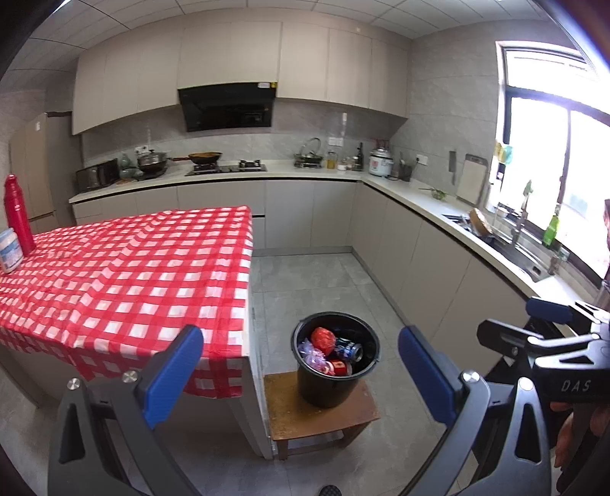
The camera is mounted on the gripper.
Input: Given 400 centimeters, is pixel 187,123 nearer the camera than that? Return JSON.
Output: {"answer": true}
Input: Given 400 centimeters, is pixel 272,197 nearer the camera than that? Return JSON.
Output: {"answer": true}
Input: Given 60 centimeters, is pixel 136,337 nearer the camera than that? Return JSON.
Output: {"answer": true}
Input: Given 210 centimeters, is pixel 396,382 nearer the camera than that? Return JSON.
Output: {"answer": true}
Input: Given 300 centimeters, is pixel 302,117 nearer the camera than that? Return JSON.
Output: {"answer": true}
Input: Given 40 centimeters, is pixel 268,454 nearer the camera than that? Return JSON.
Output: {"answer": false}
